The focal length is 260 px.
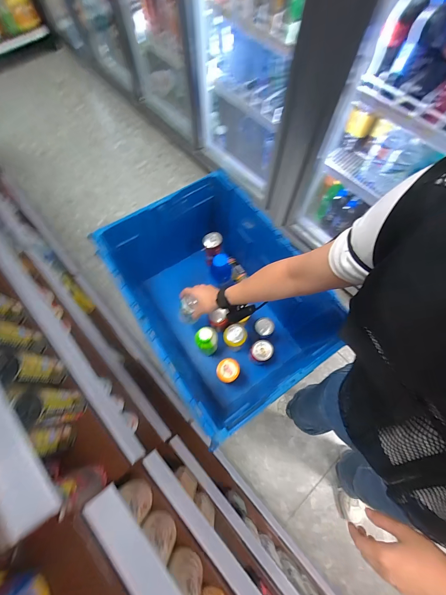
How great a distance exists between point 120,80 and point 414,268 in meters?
2.278

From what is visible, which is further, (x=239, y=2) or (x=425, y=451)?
(x=239, y=2)

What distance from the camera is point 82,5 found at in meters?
1.744

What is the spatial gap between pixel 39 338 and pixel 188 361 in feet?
1.311

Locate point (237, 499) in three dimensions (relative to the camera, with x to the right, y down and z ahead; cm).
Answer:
(5.2, 70.5, 91.2)

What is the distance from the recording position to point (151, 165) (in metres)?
1.637

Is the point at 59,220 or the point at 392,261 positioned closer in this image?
the point at 392,261

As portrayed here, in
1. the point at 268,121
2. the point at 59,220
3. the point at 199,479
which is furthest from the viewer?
the point at 59,220

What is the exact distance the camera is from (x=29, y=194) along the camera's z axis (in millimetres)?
1502

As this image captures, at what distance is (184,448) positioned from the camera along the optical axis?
78.9 centimetres

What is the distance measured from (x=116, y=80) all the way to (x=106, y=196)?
0.861 metres

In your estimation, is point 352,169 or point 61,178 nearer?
point 352,169

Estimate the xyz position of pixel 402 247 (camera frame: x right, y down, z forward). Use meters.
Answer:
(0.149, -0.042, 0.217)

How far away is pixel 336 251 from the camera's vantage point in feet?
1.040

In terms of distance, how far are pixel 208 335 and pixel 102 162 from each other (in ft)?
5.247

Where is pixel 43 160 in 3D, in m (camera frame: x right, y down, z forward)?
(-1.103, -0.843, 1.600)

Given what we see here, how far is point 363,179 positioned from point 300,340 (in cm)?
70.6

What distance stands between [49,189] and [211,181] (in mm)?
1339

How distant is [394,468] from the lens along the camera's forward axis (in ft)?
1.141

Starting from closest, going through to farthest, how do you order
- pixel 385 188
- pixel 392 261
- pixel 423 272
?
pixel 423 272 → pixel 392 261 → pixel 385 188

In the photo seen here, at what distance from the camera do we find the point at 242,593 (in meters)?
0.455

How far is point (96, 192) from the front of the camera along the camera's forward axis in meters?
1.623

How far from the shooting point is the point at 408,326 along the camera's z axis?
0.238 metres
